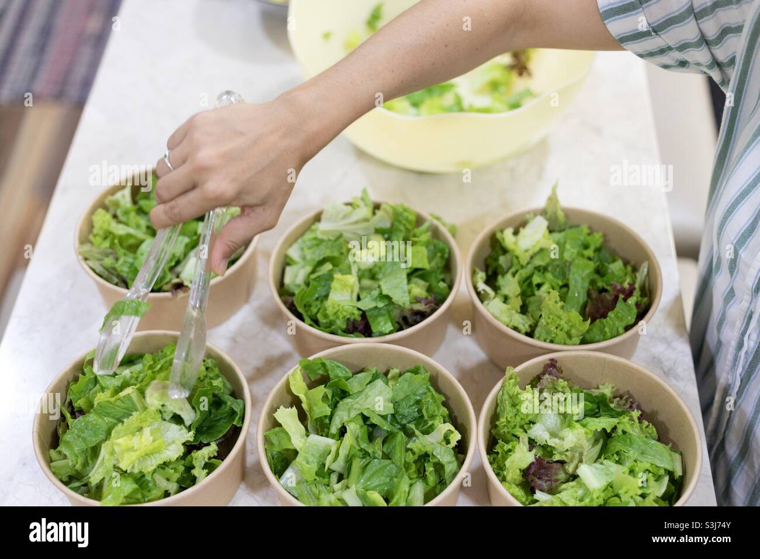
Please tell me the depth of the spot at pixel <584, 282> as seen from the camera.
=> 90.7 cm
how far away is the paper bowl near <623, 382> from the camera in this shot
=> 84.7 cm
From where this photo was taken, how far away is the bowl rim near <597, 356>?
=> 84.3 cm
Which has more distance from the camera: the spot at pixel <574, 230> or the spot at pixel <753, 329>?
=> the spot at pixel <574, 230>
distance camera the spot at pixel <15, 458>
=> 86.9 cm
